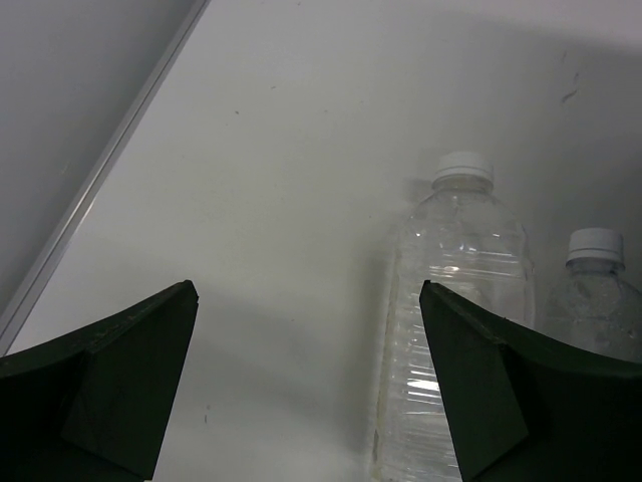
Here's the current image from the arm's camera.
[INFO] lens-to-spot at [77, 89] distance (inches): 16.1
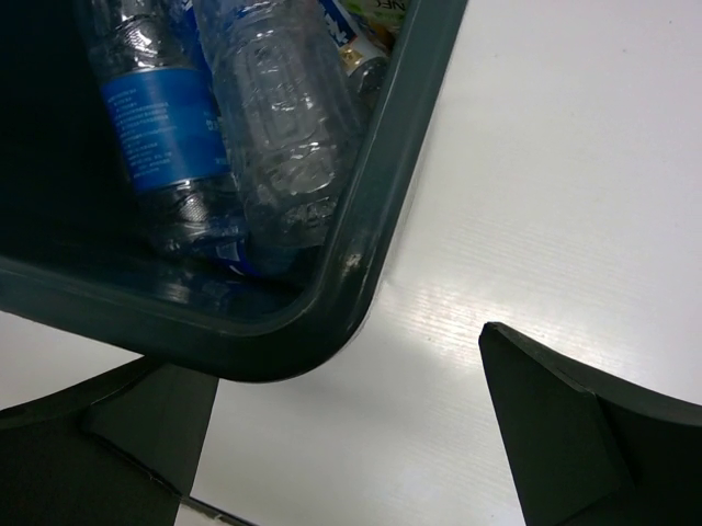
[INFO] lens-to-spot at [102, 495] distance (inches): 3.1
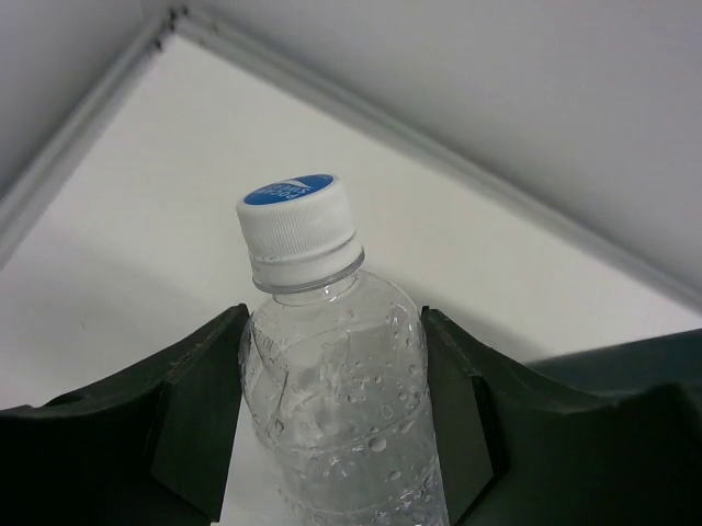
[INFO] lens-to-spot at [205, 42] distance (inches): 19.5
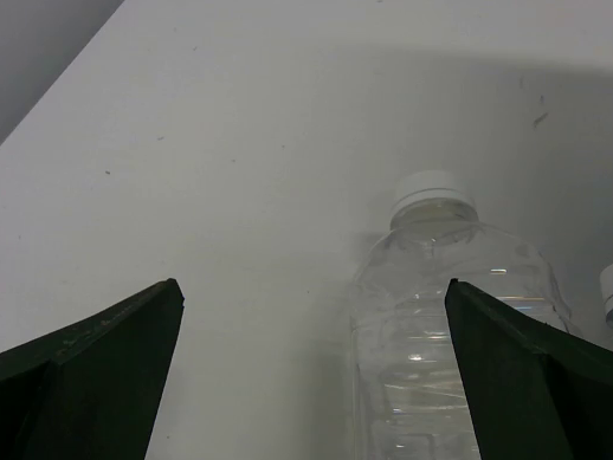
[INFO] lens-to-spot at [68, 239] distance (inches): 10.6
